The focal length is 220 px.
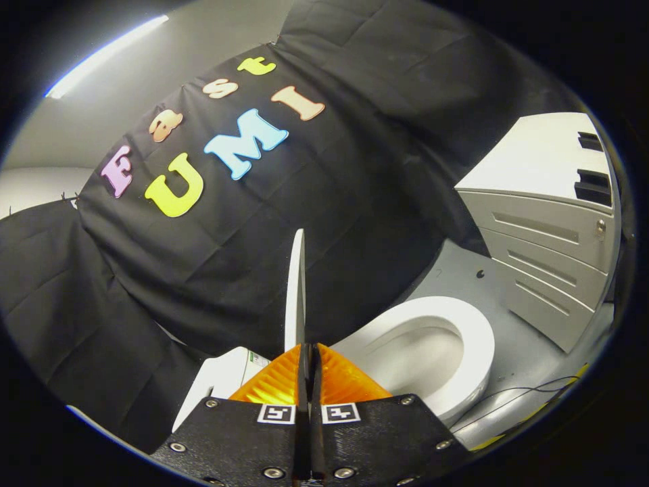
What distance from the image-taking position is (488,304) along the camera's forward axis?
0.717 metres

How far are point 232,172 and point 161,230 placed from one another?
1.580 ft

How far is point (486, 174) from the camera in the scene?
39.3cm

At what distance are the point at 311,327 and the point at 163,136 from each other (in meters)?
1.445

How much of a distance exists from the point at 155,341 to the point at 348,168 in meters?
1.446

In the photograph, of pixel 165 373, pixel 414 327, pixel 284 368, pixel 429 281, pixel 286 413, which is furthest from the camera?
pixel 429 281

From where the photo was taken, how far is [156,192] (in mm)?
852

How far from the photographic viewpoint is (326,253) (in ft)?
3.501

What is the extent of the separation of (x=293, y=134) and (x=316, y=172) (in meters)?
0.259

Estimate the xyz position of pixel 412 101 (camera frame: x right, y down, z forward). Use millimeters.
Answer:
(418, -752, 755)

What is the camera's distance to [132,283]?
2.726ft

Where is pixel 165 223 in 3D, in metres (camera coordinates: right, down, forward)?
(-0.762, -0.121, 0.872)

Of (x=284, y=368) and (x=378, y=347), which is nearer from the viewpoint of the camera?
(x=284, y=368)

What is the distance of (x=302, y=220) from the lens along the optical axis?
1026 millimetres

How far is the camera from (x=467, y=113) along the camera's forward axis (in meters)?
0.616

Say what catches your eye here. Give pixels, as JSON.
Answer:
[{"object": "grey cabinet", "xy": [544, 243]}, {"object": "white seat ring", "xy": [480, 338]}, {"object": "white toilet lid", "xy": [295, 291]}, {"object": "grey floor", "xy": [517, 365]}, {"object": "thin cable", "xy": [536, 388]}, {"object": "open bowl", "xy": [423, 358]}]

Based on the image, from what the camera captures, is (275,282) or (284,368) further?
(275,282)

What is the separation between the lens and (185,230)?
902mm
